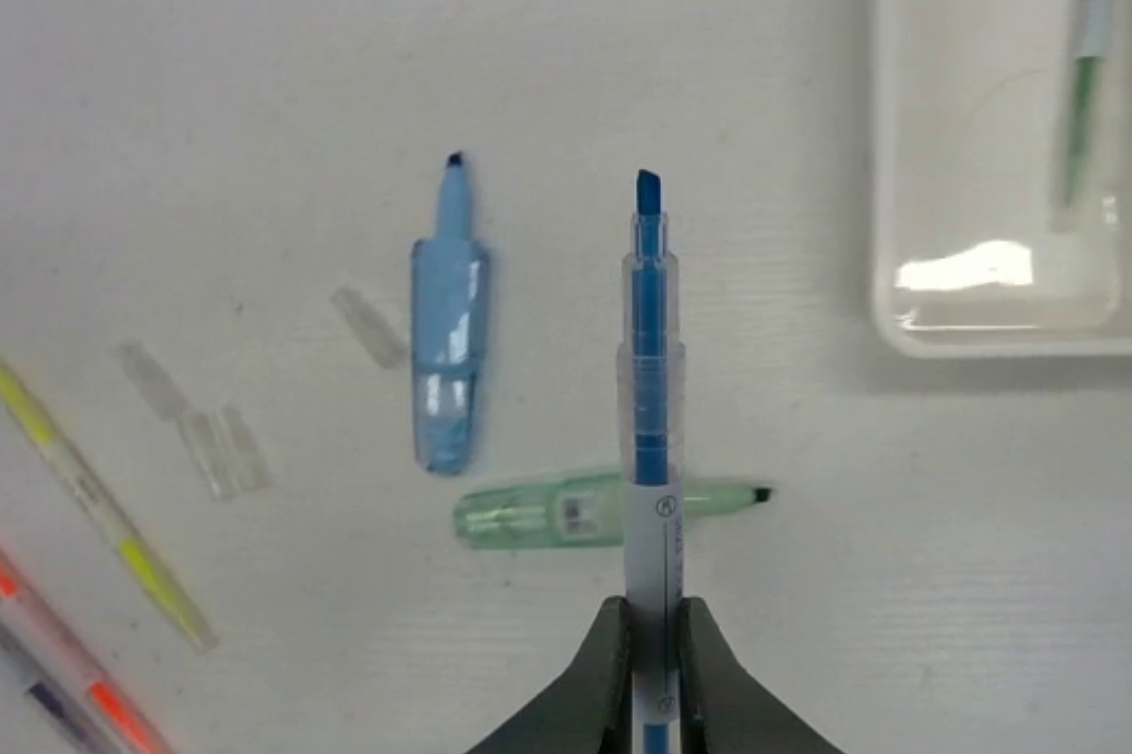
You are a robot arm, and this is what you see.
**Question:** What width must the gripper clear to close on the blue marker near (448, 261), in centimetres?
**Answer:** That'd be about 3 cm.

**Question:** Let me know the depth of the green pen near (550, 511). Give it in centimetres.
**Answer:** Roughly 31 cm.

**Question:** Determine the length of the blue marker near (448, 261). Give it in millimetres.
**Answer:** I'd say 113 mm.

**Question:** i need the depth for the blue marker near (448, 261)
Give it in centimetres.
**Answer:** Roughly 30 cm.

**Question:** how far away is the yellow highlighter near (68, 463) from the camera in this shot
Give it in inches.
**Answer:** I'd say 13 in.

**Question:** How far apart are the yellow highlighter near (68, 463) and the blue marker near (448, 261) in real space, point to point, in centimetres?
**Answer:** The distance is about 18 cm.

